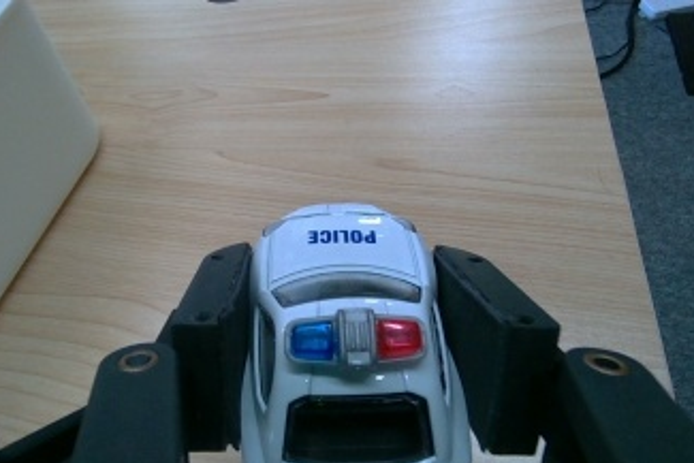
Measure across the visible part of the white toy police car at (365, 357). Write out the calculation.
Physical span ≈ 3.6 cm
Edges: (250, 357), (449, 357)
Span in pixels = 449 - 250 = 199 px
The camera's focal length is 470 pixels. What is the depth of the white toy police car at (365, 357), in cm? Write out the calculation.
Distance = focal length × physical span / span in pixels = 470 × 3.6 / 199 = 8.5 cm
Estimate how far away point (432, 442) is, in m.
0.08
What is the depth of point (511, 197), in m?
0.22
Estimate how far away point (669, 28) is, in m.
1.15
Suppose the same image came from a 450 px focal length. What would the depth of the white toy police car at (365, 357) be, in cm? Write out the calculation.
Distance = focal length × physical span / span in pixels = 450 × 3.6 / 199 = 8.1 cm
